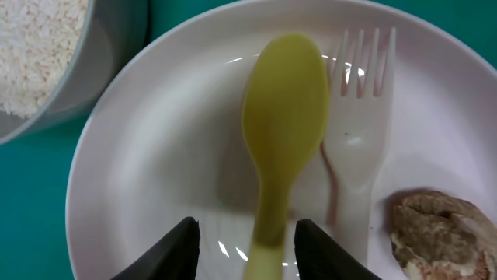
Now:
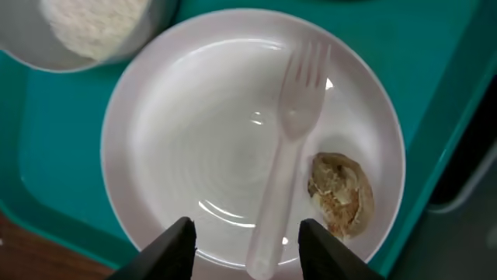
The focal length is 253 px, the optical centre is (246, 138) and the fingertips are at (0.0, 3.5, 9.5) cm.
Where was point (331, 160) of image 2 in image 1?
[427, 206]
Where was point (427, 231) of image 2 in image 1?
out of view
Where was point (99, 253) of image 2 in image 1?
out of view
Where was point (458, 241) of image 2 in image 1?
out of view
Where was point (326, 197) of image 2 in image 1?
[431, 266]
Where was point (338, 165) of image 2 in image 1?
[444, 212]
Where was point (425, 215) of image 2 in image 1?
out of view
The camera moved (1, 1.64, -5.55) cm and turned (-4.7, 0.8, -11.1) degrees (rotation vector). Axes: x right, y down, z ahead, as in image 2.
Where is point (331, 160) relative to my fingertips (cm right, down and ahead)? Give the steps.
Match in image 1: (427, 206)
Lens distortion: small
Corrected for the turn = (427, 206) rotated by (4.7, -0.8, 11.1) degrees = (404, 216)
Shift in x = 404 - 331 = 73 px
Pixels from centre = 404 - 246 = 158 px
Depth = (focal length * move right - pixels from centre * move ahead) / shift = (253 * 1 - 158 * (-5.55)) / 73 = (253 - (-876.9)) / 73 = 1129.9 / 73 = 15.5 cm
Right of the camera = (x - centre x) * depth / focal length = (331 - 246) * 15.5 / 253 = 5.2 cm
Down from the camera = (y - centre y) * depth / focal length = (160 - 138) * 15.5 / 253 = 1.3 cm
From the fingertips = (right, down, depth) - fingertips = (5.2, 1.3, 15.5) - (0.0, 3.5, 9.5) = (5.2, -2.2, 6.0) cm
Would closing now pinch that exact spot? no
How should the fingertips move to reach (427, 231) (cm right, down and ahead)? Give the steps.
Match in image 1: out of view, so can't triangulate
Estimated depth: about 14.0 cm
Right of the camera: about 10.2 cm
Down from the camera: about 5.2 cm
From the fingertips = (right, down, depth) - fingertips = (10.2, 5.2, 14.0) - (0.0, 3.5, 9.5) = (10.2, 1.7, 4.5) cm
Would closing now pinch that exact spot? no
